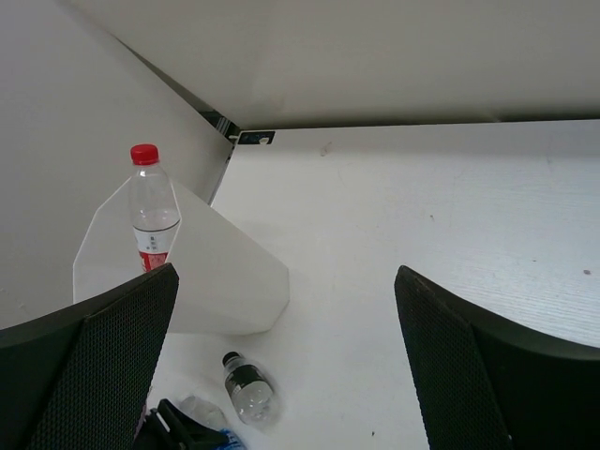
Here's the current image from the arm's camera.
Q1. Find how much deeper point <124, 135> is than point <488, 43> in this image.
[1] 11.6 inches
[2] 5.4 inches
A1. [1]

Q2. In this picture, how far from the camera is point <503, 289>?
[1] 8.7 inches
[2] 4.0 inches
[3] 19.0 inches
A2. [3]

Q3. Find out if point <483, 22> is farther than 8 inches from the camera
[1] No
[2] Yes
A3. [2]

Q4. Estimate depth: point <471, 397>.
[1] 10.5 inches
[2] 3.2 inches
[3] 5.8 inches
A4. [2]

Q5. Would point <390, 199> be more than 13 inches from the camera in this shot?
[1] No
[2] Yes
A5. [2]

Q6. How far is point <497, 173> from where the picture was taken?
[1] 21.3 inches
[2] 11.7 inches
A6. [1]

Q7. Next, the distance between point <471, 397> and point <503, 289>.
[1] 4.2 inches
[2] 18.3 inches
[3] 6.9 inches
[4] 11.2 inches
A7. [2]

